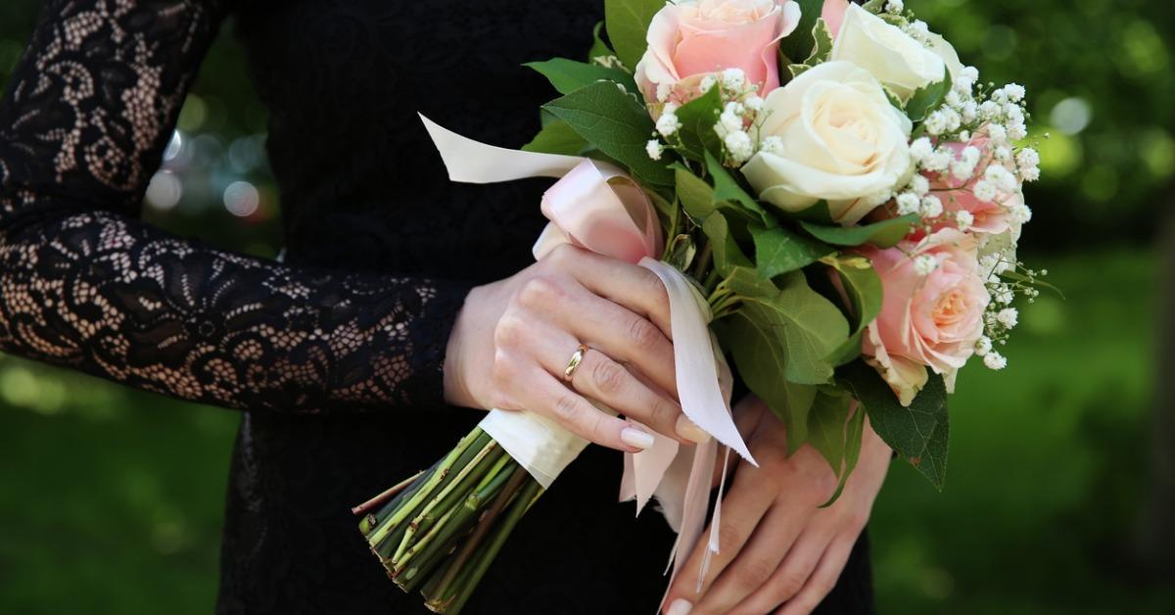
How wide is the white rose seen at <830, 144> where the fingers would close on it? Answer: 2.6 inches
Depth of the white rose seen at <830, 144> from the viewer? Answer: 29.0 inches
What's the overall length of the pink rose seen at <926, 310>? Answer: 3.0 inches
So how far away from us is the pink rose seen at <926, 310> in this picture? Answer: 29.7 inches
